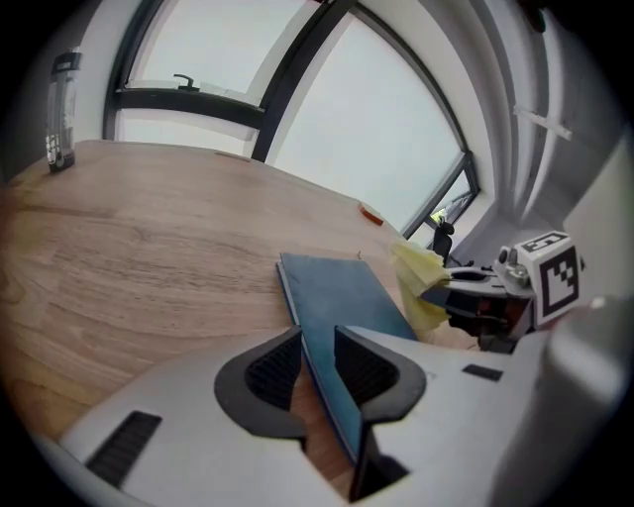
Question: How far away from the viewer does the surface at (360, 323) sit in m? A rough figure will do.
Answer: Relative to the camera, the surface at (360, 323) sits at a depth of 0.14 metres.

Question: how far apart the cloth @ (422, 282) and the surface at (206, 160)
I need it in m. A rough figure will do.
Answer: As the crow flies, the cloth @ (422, 282) to the surface at (206, 160) is 0.50 metres.

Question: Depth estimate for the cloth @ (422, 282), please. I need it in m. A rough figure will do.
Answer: The cloth @ (422, 282) sits 0.14 metres from the camera.

